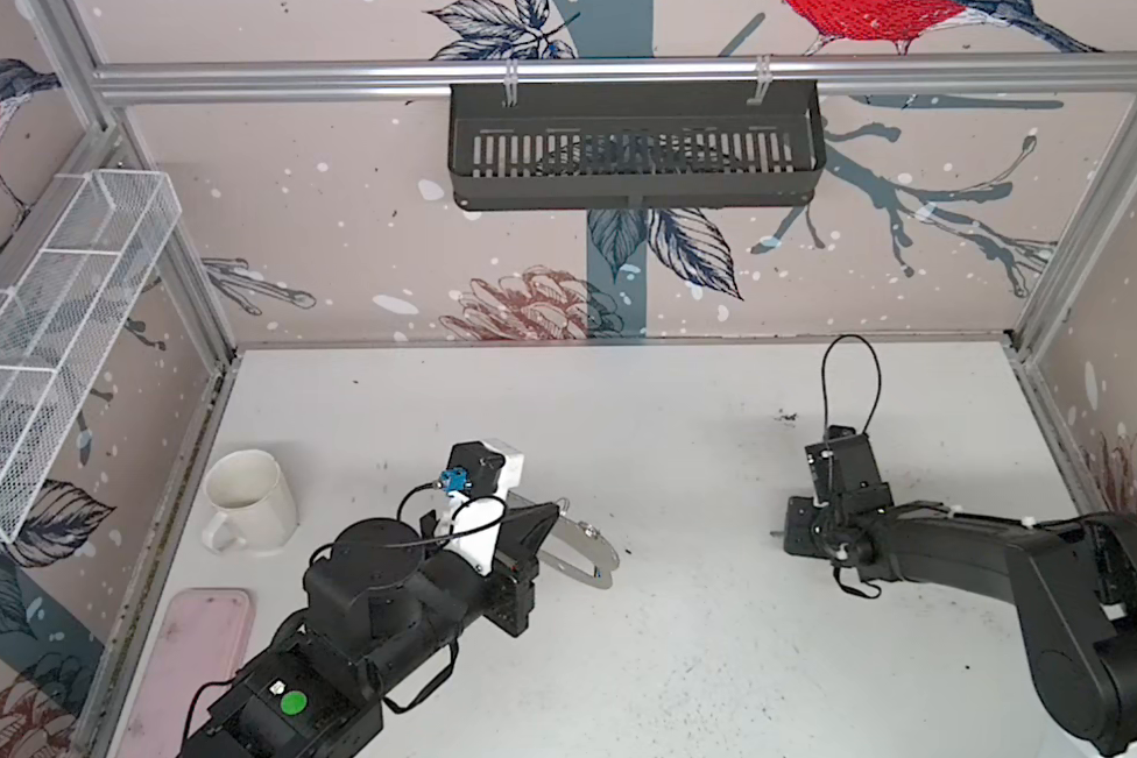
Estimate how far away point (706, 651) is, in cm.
93.7
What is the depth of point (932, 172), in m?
1.084
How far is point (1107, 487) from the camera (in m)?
1.099
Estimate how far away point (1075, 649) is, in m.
0.509
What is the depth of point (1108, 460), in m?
1.098
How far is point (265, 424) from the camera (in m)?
1.176
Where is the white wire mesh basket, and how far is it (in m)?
(42, 335), 0.829 m
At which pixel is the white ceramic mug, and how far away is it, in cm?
(251, 500), 95.8 cm
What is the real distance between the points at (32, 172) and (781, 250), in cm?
91.4
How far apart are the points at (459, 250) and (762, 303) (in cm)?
44.8
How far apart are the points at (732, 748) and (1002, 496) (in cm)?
49.0
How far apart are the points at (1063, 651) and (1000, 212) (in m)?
0.771
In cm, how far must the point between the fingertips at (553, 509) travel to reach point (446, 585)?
13.1
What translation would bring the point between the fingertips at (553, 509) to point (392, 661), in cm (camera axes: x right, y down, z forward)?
-10.3, 8.6, -14.0
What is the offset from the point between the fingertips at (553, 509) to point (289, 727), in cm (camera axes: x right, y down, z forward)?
-15.3, 11.0, -19.3
